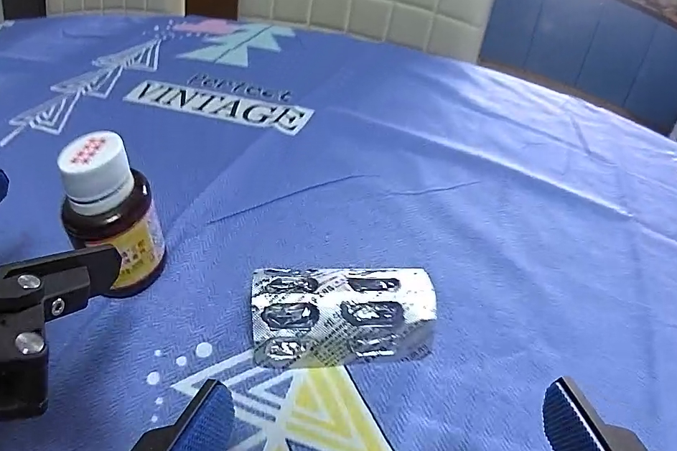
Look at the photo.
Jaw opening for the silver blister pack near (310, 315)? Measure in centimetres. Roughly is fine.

4 cm

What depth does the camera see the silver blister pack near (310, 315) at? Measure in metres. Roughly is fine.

0.17 m

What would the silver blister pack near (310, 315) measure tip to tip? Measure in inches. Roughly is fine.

3 in

